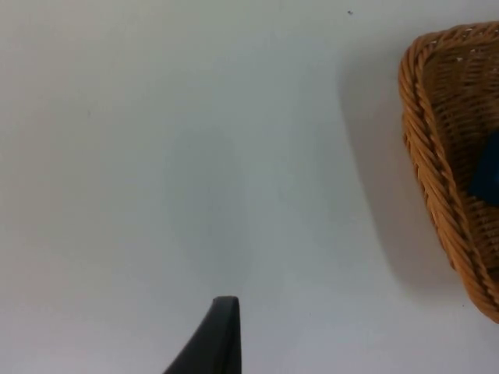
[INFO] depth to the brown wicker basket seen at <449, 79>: 33.9 cm.
